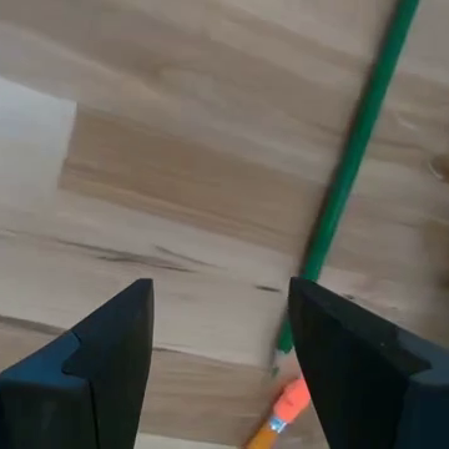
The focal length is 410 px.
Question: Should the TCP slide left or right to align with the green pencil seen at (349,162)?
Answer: right

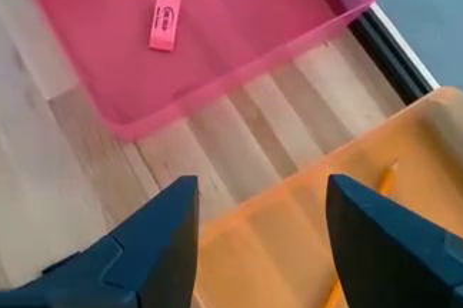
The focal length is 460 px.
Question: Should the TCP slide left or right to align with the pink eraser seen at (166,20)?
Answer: left

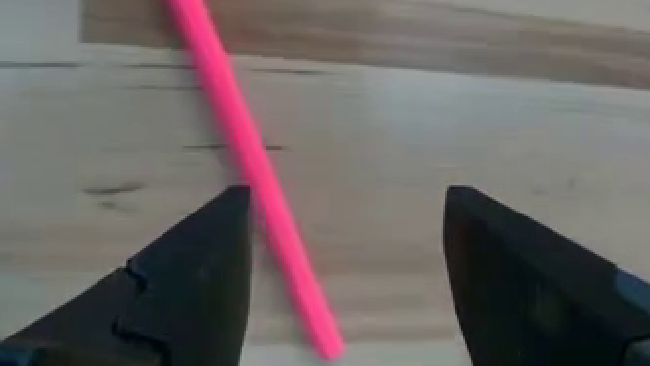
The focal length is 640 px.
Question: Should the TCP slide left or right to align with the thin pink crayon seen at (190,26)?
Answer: left

